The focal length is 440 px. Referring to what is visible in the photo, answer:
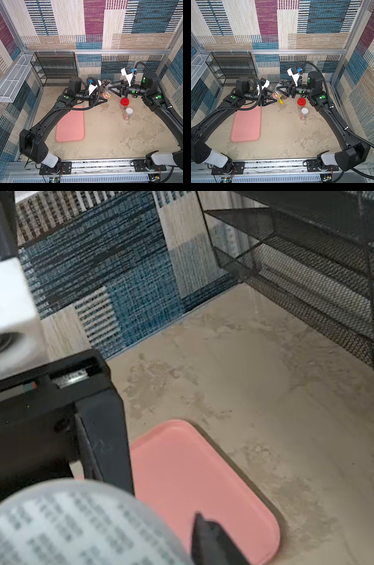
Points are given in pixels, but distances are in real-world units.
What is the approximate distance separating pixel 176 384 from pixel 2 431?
57.0cm

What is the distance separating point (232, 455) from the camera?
2.091 ft

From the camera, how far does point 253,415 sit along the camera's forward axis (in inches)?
26.62

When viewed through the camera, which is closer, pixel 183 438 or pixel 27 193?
pixel 27 193

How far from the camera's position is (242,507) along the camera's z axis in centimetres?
58.0

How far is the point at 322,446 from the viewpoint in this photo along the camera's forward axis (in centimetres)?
62.6

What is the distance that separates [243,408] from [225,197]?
39.2cm

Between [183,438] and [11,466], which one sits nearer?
[11,466]

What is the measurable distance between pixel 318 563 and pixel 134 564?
49.2 cm

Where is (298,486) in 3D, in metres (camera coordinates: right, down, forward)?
(0.120, 0.114, 0.595)

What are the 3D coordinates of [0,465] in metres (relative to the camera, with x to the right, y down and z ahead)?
(-0.083, 0.037, 0.189)

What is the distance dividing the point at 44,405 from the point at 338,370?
57.9 cm

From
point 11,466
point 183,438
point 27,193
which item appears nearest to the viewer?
point 11,466

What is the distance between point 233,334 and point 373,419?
0.817 ft

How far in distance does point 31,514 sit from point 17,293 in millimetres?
70

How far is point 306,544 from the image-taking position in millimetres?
548

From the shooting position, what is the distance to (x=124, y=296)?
852 millimetres

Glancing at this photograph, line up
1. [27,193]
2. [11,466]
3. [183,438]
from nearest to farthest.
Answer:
1. [11,466]
2. [27,193]
3. [183,438]

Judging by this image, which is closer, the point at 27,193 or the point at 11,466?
the point at 11,466

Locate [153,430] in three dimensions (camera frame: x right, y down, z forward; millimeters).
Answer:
(-56, 69, 675)

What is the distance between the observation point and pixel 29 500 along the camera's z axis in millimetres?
83

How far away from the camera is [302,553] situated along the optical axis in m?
0.543

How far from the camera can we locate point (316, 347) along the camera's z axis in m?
0.742
